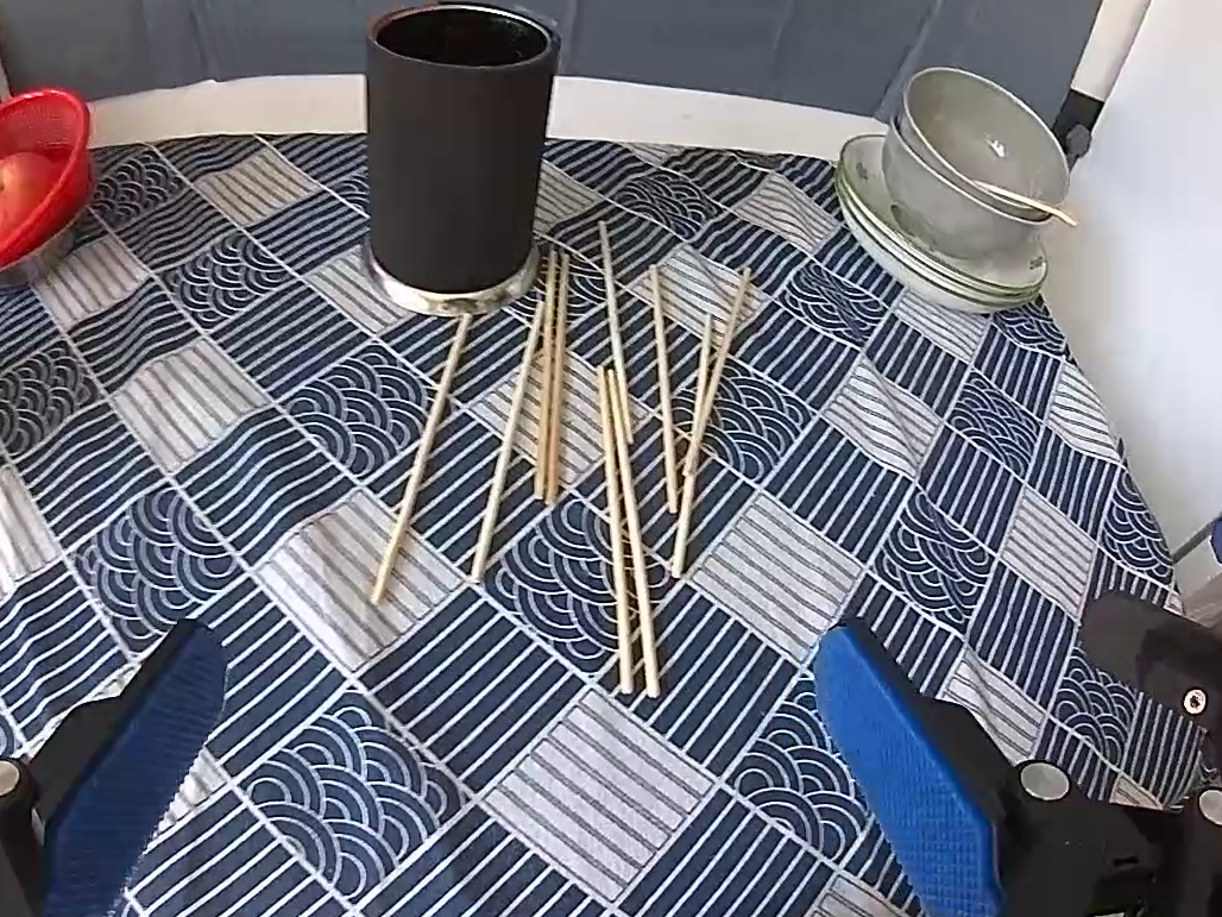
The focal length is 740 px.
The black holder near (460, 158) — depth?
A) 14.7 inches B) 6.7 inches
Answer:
A
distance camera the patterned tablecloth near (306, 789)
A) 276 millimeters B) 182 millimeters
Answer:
A
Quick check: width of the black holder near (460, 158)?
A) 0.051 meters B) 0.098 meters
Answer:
B
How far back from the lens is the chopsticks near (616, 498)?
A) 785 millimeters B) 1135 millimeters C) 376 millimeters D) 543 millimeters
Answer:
C
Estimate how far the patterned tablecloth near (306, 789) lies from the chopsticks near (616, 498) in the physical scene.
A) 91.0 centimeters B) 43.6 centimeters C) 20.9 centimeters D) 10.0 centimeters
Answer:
C
